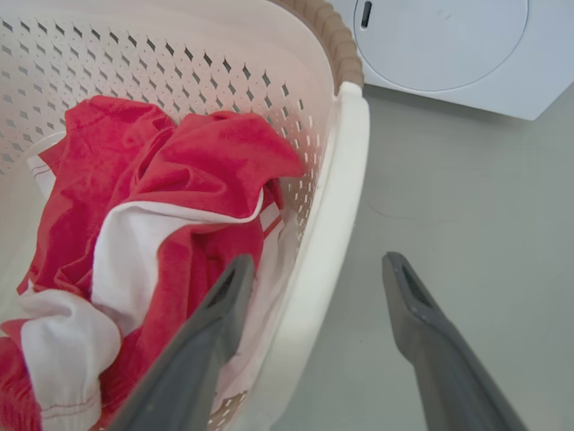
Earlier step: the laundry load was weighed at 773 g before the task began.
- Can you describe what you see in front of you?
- A white plastic basket with small holes in its side holds crumpled red and white fabric. It stands on a plain grey-green floor, and the lower part of a white object with a round panel shows at the top right. Two dark gripper fingers reach in from the bottom edge.
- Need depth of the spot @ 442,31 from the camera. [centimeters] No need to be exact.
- Approximately 24 cm.
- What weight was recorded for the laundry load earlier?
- 773 g
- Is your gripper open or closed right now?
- My gripper is open, with a wide gap between its two fingers.
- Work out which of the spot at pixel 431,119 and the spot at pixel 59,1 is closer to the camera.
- The spot at pixel 59,1.
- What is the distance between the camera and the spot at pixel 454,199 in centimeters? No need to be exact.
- Approximately 27 cm.
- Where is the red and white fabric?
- The red and white fabric is inside the white basket.
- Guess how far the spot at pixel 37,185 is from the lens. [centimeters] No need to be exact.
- Approximately 25 cm.
